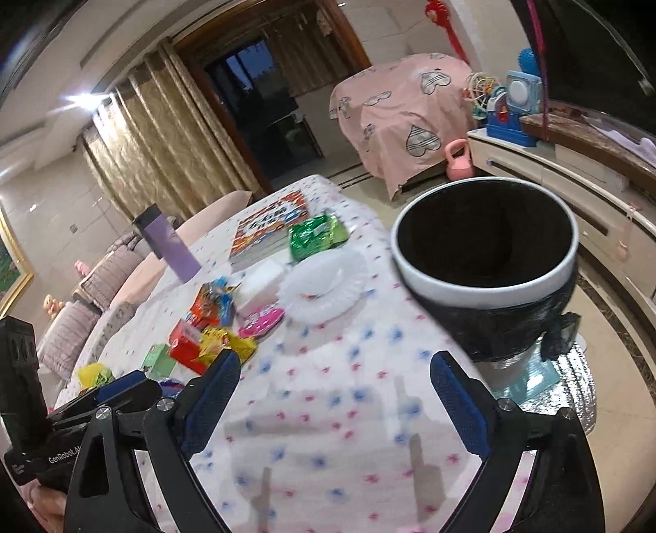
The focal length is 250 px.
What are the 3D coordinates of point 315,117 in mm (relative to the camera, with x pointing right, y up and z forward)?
(-255, 2252, 2942)

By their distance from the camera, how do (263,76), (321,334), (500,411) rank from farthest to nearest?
1. (263,76)
2. (321,334)
3. (500,411)

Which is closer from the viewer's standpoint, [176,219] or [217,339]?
[217,339]

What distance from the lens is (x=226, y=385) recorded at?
0.302 ft

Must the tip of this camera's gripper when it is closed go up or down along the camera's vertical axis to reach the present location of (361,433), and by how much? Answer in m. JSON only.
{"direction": "down", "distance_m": 0.067}

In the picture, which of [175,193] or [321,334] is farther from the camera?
[175,193]

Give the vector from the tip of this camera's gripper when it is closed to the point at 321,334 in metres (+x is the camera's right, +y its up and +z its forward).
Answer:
(-0.013, -0.014, 0.107)

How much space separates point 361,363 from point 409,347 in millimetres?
40

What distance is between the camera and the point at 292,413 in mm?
182

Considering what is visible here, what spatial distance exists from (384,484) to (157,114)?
274.6 cm

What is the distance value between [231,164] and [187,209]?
0.664 m

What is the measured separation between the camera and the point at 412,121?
1119 mm

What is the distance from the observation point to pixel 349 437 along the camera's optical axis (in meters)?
0.150

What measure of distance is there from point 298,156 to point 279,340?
3.602 m

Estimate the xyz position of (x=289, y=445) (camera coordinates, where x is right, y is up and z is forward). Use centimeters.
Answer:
(-3.3, -12.5, 16.1)

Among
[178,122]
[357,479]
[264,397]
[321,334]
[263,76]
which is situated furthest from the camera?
[263,76]

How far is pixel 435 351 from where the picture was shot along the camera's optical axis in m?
0.172

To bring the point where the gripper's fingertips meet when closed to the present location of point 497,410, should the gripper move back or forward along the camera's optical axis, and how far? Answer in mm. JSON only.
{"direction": "back", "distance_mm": 68}

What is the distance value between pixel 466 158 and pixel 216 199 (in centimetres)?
213.5

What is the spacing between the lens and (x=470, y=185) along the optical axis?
27.3 cm

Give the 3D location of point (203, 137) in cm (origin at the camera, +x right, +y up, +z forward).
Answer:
(-116.2, 127.6, 176.4)

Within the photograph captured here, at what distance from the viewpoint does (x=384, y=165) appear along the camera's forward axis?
4.119ft

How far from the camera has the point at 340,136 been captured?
3088 millimetres

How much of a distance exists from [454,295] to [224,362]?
0.157 meters

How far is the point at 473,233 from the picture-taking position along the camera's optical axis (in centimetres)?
30.3

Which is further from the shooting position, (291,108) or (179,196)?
(291,108)

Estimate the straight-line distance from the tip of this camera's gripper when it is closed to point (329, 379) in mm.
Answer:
81
